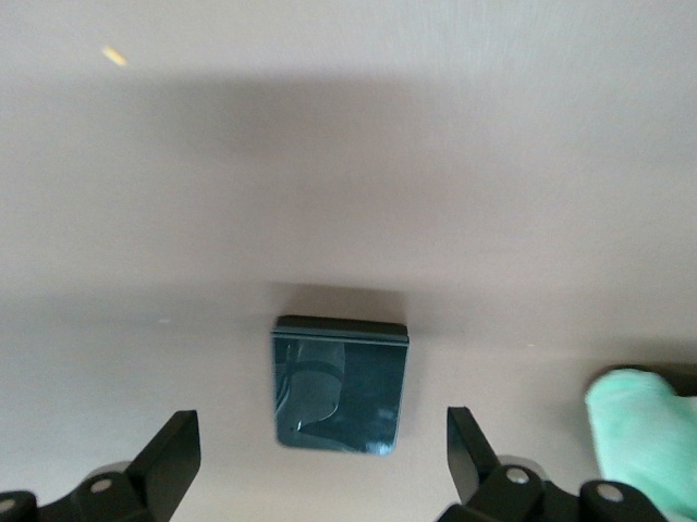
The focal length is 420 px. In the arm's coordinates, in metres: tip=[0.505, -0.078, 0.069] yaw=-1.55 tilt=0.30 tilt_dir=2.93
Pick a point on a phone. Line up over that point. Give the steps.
Phone: pixel (321, 415)
Where the gripper would land: (338, 323)
Error right in the picture ~ -0.010 m
Error up in the picture ~ -0.062 m
Picture right, in the arm's axes = (cos(yaw), sin(yaw)) = (cos(-1.55), sin(-1.55)) = (0.021, -1.000)
Picture up, in the arm's axes = (-sin(yaw), cos(yaw)) = (1.000, 0.021)
Move = error right * picture right + error up * picture up = -0.010 * (0.021, -1.000) + (-0.062) * (1.000, 0.021) = (-0.062, 0.009) m
Target = tip + move = (0.505, -0.078) + (-0.062, 0.009) = (0.443, -0.069) m
Length of the move = sqrt((-0.062)**2 + 0.009**2) = 0.063 m
Already lined up (within 0.02 m)? 0.063 >= 0.02, so no
